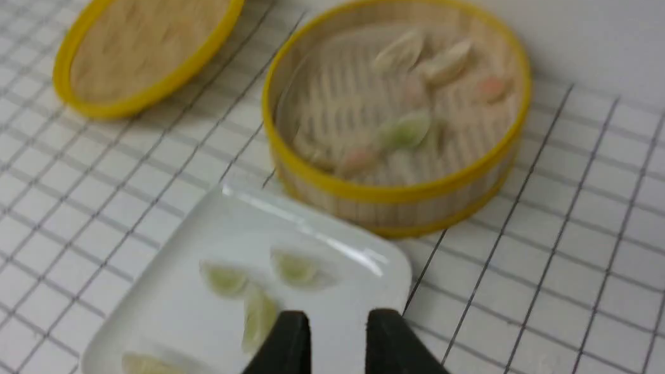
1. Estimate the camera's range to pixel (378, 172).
0.532 meters.
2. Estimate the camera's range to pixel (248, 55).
0.688 meters.
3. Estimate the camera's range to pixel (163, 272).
0.522 meters.
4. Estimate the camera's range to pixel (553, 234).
0.511 meters.
